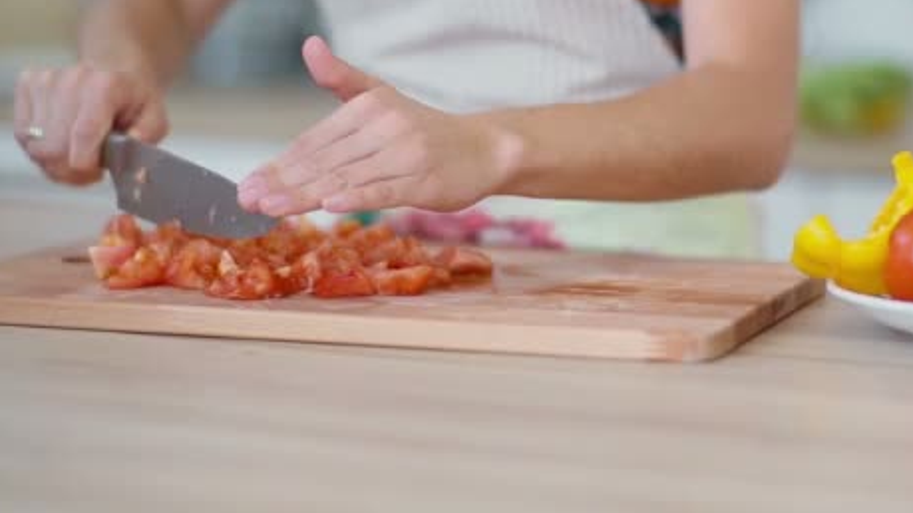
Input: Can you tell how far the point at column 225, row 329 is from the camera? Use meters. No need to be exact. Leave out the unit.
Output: 1.6
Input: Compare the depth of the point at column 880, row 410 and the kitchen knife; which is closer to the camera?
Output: point at column 880, row 410
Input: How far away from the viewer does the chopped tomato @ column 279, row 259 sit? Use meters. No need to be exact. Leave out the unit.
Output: 1.7
